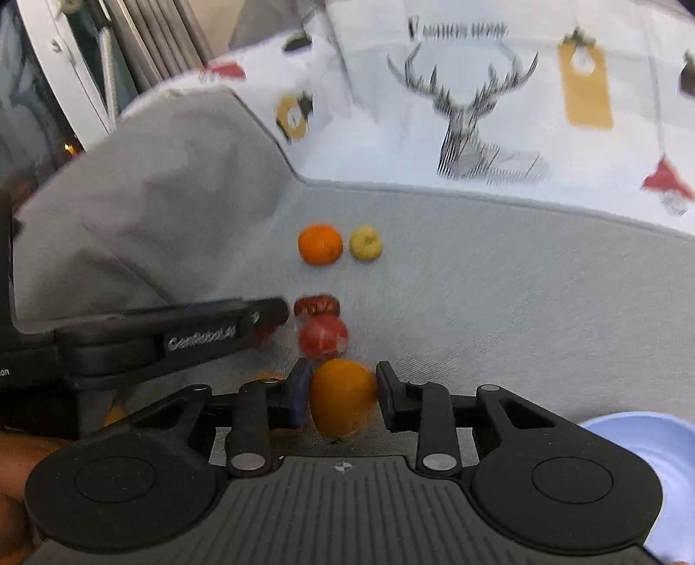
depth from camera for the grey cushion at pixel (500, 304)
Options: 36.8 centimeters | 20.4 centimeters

20.4 centimeters

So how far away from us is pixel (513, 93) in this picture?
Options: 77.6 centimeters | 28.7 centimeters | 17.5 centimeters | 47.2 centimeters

28.7 centimeters

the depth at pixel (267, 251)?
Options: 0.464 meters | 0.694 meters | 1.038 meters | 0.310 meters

0.310 meters

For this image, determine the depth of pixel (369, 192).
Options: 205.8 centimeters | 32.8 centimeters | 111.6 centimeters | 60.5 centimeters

32.8 centimeters

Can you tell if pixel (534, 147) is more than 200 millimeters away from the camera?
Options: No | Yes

Yes

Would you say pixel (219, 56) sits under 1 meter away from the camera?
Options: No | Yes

Yes

